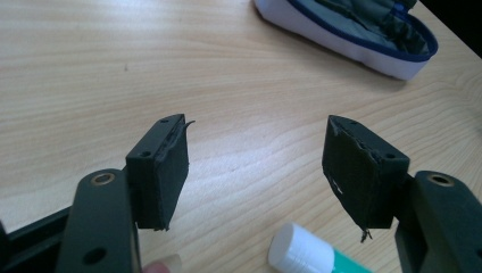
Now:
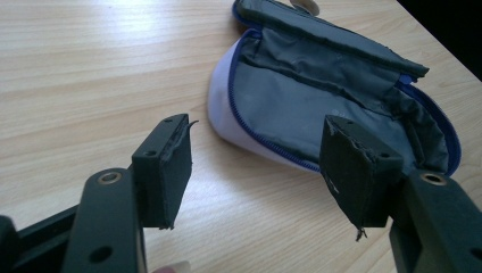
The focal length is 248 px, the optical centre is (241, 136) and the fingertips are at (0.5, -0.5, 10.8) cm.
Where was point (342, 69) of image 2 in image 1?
out of view
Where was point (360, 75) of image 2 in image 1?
[363, 2]
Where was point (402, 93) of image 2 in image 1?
[396, 18]
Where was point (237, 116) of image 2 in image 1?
out of view
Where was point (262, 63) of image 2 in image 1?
out of view
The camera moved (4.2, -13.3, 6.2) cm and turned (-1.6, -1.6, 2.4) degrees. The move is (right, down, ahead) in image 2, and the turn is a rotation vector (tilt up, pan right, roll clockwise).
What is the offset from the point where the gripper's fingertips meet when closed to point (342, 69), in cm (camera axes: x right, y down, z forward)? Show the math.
Same point in image 1: out of view, so can't triangulate
Estimated depth ≈ 25.6 cm
Right of the camera ≈ 10.6 cm
Down from the camera ≈ -7.0 cm
From the fingertips = (right, down, depth) − fingertips = (10.6, -7.0, 25.6) − (0.5, -0.5, 10.8) = (10.1, -6.5, 14.8) cm
Between the fingers? no
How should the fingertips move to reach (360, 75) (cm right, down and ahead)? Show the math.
Same point in image 1: (363, 2)
Lens distortion: small
With the camera's turn undone = (363, 2) rotated by (1.6, 1.6, -2.4) degrees = (368, -14)
Disparity in y = -14 − 75 = -89 px
Pixels from centre = -14 − 136 = -150 px
Depth = (focal length × move down − pixels from centre × move ahead) / disparity = (248 × (-13.3) − (-150) × 6.2) / (-89) = (-3298.4 − (-930)) / (-89) = -2368.4 / (-89) = 26.6 cm
Right of the camera ≈ 13.0 cm
Down from the camera ≈ -6.6 cm
From the fingertips = (right, down, depth) − fingertips = (13.0, -6.6, 26.6) − (0.5, -0.5, 10.8) = (12.5, -6.1, 15.8) cm
Between the fingers? no
